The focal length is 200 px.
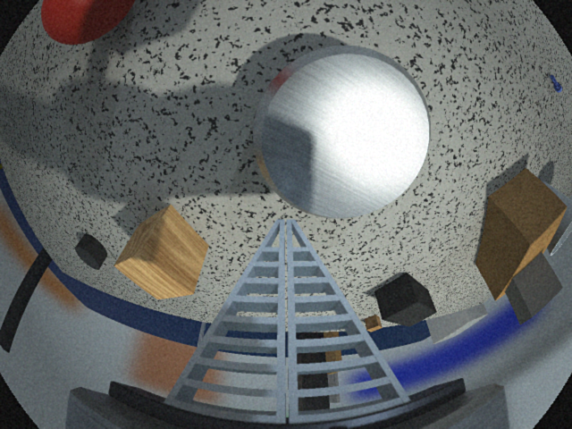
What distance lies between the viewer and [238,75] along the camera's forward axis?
87 mm

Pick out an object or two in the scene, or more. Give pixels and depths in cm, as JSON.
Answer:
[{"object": "cap", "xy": [91, 251], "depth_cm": 15.8}, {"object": "box", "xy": [505, 229], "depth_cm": 11.5}, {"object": "can", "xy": [341, 131], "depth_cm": 7.4}, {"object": "block", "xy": [164, 256], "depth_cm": 11.7}]

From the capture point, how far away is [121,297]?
271mm

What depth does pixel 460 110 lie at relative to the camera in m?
0.089

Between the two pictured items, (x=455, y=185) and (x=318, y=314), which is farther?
(x=318, y=314)

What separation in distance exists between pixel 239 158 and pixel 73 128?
0.151 metres

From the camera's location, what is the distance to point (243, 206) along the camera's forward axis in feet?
0.464

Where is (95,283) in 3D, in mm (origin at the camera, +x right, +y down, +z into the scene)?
(-371, 134, 254)

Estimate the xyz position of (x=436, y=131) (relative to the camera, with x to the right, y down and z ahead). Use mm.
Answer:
(101, -55, 102)

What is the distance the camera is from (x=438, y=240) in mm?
170

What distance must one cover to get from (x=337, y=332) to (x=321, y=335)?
59.2cm

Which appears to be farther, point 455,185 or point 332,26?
point 455,185

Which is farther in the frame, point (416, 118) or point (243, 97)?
point (243, 97)

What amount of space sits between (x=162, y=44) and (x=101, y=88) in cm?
5.7

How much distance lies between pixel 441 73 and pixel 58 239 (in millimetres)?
491

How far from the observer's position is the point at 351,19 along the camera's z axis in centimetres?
6.6

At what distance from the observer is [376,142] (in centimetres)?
7.7

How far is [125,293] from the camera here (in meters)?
0.257
